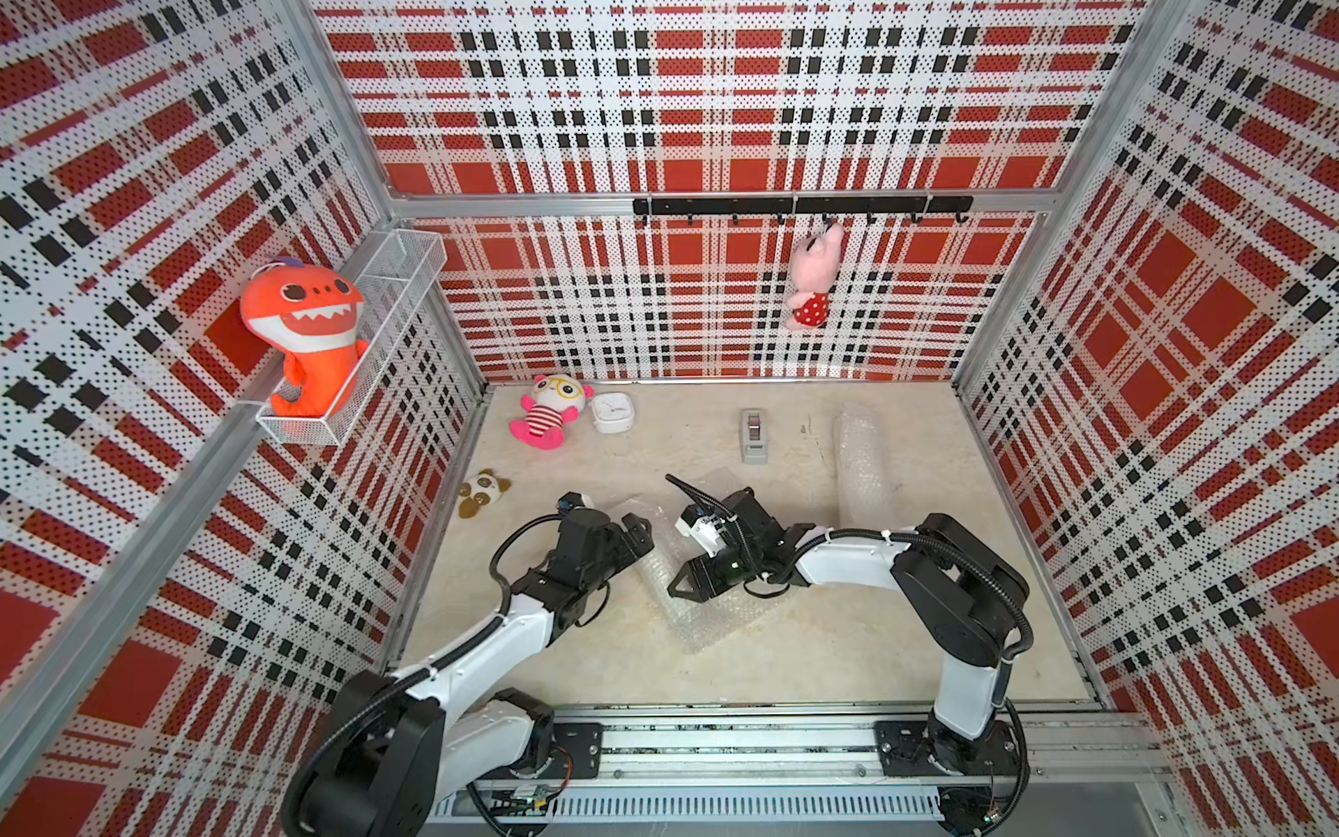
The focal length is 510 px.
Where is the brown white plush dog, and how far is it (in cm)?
(484, 488), 101.3 cm
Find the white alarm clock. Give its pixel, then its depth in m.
(614, 410), 1.141 m
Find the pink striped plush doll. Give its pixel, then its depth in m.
(555, 400), 1.118 m
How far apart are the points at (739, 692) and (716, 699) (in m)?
0.040
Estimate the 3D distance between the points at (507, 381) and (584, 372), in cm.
19.4
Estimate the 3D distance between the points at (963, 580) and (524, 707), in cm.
54.9
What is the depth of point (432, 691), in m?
0.449
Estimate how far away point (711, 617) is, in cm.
83.1
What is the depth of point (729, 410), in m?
1.185
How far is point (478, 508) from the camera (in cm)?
101.0
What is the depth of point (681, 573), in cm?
80.8
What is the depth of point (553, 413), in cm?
110.4
